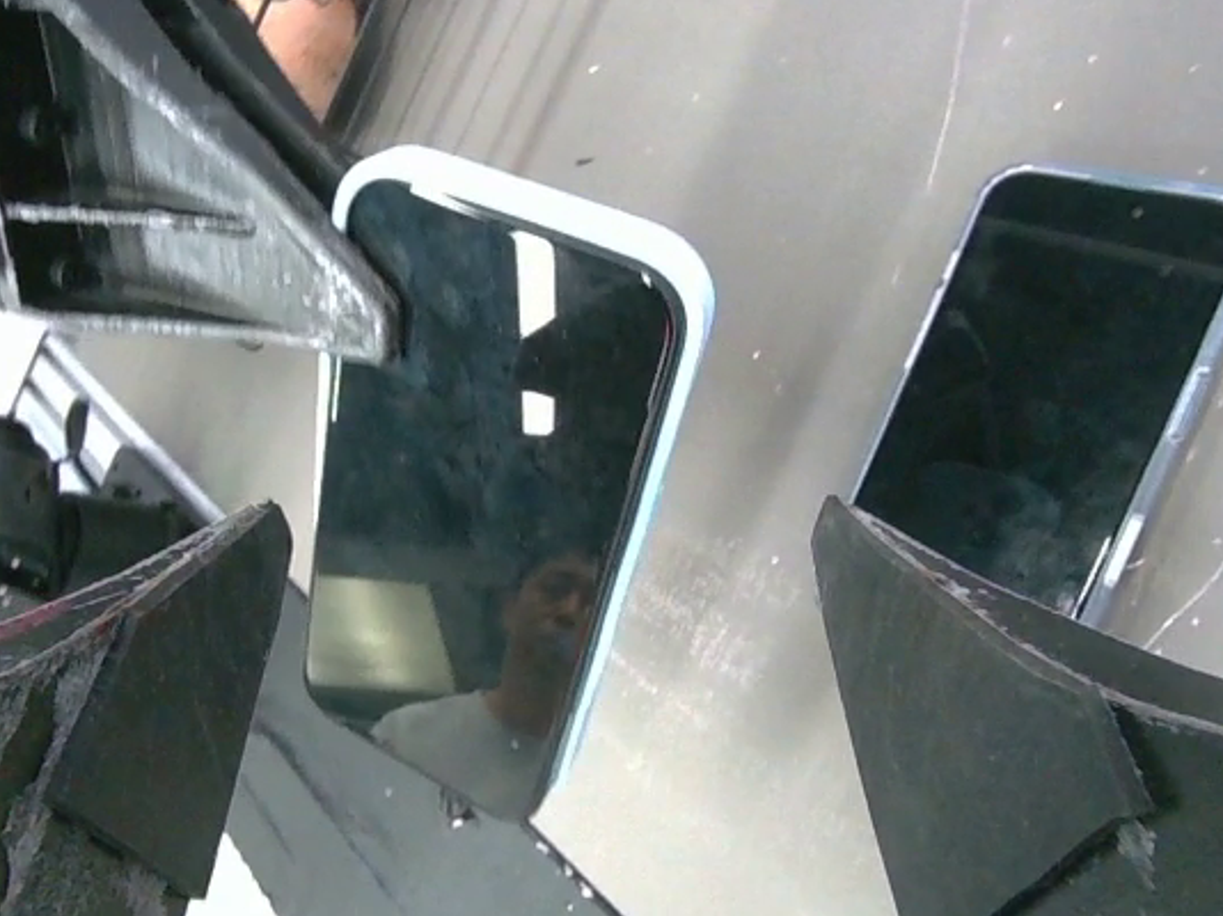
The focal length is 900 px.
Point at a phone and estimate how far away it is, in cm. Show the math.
Position in the image: (1091, 296)
Opposite edges: (927, 310), (1195, 424)
Span in pixels = sqrt((1195 - 927)^2 + (424 - 310)^2) = 291 px
Physical span: about 7.7 cm
Depth = focal length * physical span / span in pixels = 900 * 7.7 / 291 = 23.8 cm
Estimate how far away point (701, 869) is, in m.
0.29
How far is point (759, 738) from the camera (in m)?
0.29
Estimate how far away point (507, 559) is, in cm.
17.3
